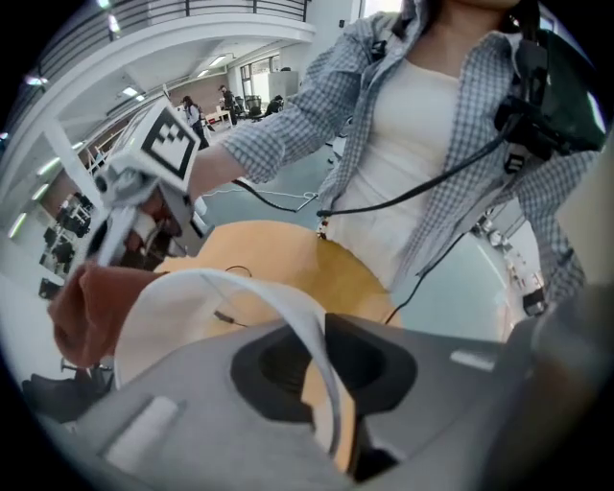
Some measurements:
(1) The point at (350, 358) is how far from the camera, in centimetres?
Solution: 7.4 cm
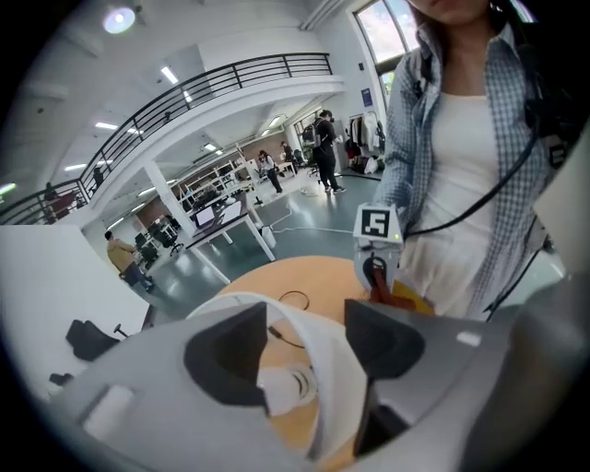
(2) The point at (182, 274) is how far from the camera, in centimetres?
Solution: 227.2 cm
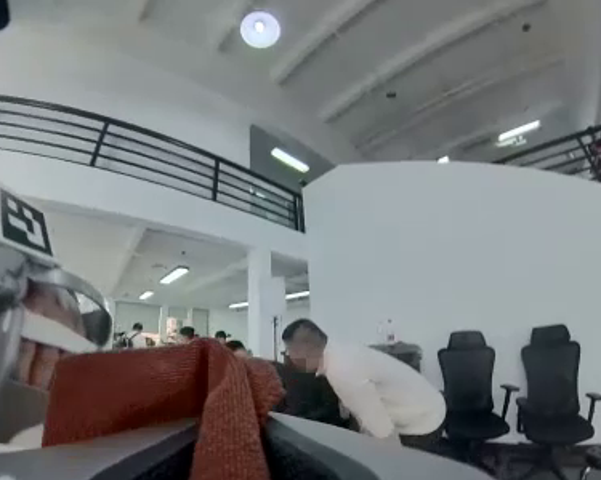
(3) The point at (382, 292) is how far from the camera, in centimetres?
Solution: 258.9 cm
